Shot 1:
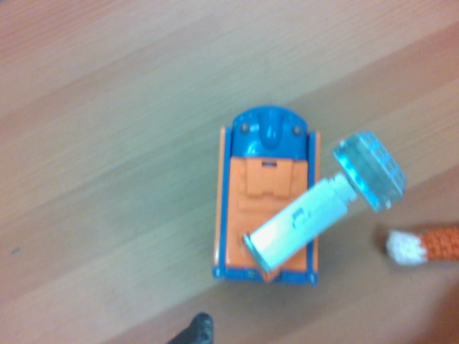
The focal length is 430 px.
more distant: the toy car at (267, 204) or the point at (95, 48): The point at (95, 48)
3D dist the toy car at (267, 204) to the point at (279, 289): 6.9 cm
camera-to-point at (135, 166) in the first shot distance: 25.5 cm
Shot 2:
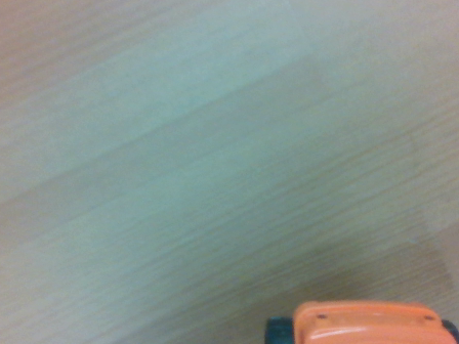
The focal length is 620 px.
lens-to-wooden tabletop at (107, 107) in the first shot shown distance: 25.9 cm
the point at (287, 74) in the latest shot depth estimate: 20.2 cm
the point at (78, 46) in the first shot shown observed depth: 26.4 cm
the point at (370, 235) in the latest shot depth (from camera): 20.4 cm
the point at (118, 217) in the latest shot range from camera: 20.6 cm
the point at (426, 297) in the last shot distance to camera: 20.3 cm
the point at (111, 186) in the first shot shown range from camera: 25.5 cm
